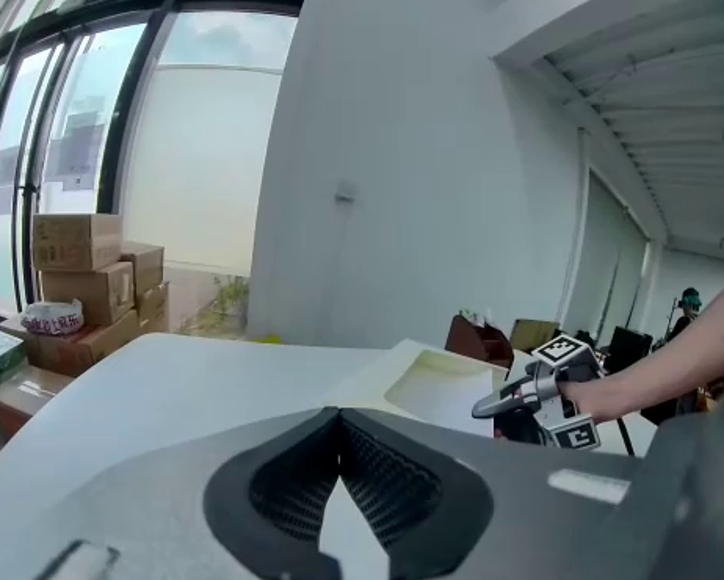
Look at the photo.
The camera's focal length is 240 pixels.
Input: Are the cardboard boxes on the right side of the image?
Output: No, they're on the left.
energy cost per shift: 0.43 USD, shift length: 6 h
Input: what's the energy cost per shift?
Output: 0.43 USD
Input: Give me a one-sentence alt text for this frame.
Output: A black gripper points over a white table while a hand holds a device with black-and-white markers at the right, with cardboard boxes stacked near a window.
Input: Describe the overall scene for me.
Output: A black two-jaw gripper is in the foreground over a white table, with a shallow pale tray on it. On the right, an arm reaches in holding a device with square black-and-white markers. Cardboard boxes are stacked by tall windows on the left, and a person is visible in the far right background.
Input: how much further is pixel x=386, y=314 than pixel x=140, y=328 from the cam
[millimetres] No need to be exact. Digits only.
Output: 511
